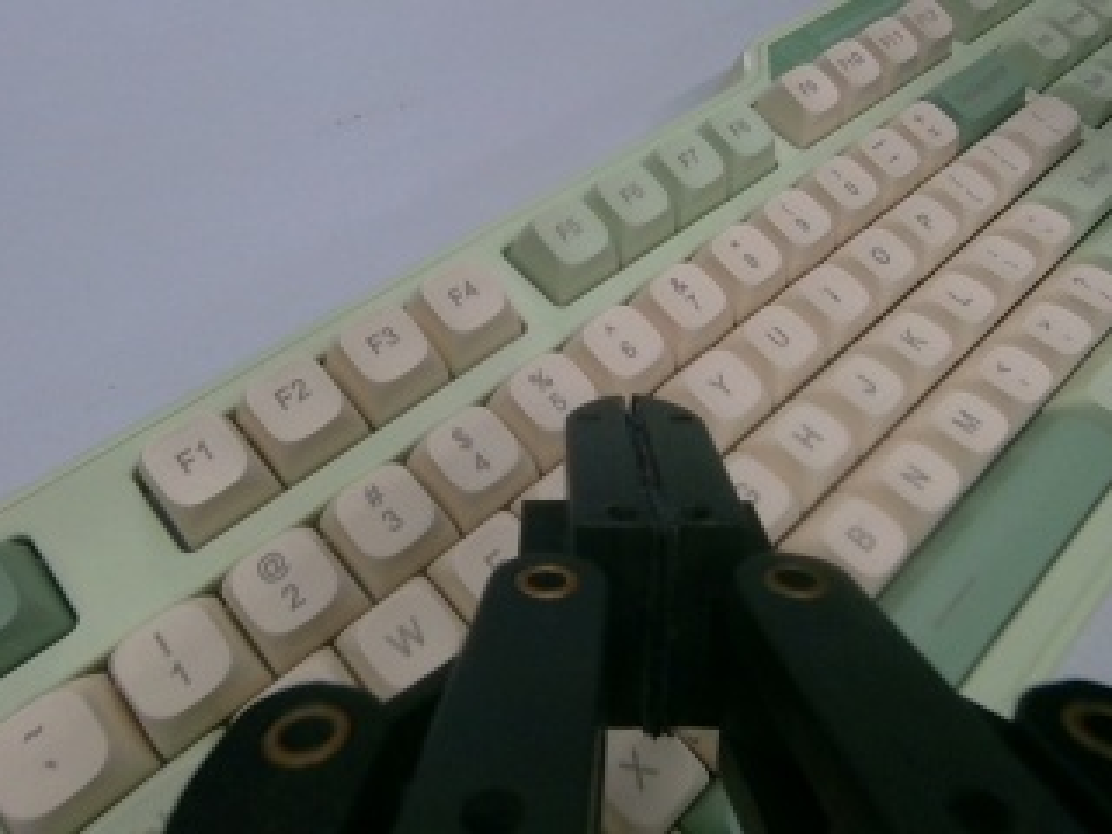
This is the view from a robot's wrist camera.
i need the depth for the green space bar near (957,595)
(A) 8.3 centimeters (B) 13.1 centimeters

B

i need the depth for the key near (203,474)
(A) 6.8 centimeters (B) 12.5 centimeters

B

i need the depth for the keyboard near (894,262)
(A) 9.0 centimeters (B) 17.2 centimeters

B

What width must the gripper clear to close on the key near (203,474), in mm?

16 millimeters

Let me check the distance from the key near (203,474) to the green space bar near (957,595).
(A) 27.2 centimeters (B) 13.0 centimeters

B

